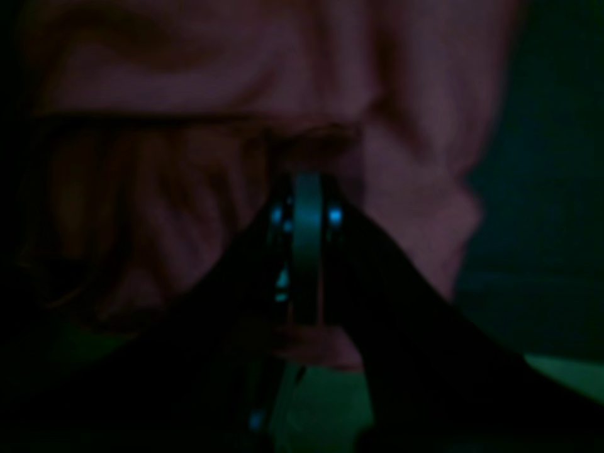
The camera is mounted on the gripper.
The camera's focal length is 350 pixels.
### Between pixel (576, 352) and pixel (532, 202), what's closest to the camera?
pixel (532, 202)

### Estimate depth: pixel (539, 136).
0.144 m

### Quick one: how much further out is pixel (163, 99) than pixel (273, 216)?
0.051 m

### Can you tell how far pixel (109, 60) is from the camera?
0.139 m

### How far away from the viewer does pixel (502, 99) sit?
0.141 m

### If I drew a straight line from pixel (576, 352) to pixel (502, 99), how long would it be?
0.148 m

